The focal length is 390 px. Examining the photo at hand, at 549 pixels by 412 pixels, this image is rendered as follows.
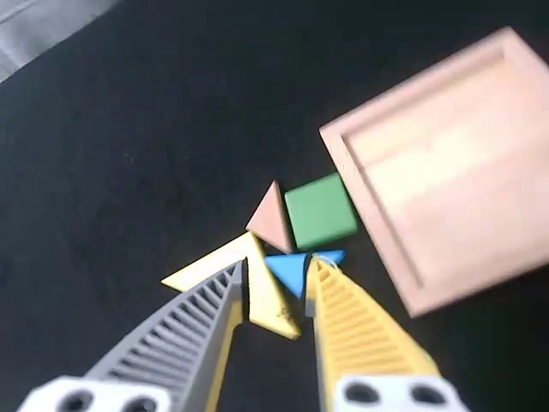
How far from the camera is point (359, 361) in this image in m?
0.084

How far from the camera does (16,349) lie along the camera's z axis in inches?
12.18

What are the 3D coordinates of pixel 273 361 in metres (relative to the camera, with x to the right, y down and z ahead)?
(0.004, 0.091, 0.222)

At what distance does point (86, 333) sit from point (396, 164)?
24.3 cm

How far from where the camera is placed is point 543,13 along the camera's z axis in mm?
216

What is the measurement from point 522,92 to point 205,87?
0.692 ft

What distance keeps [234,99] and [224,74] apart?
2.7cm

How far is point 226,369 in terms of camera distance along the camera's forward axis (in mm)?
232

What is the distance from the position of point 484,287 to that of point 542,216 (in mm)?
44

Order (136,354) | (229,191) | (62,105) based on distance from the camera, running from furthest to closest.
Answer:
(62,105)
(229,191)
(136,354)

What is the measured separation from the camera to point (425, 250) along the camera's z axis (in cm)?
20.4

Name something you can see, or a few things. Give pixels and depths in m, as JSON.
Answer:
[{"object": "pink triangle", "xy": [270, 223], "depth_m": 0.243}, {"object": "green square", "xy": [319, 210], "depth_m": 0.230}, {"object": "blue triangle", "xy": [287, 270], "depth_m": 0.228}]

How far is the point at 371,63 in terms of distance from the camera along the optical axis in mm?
252

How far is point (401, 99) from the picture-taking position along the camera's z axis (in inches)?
9.18

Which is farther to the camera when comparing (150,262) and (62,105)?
(62,105)

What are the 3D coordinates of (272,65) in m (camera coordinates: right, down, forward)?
(0.005, -0.099, 0.284)

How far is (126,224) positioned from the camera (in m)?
0.298

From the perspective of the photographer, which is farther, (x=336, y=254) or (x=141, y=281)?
(x=141, y=281)
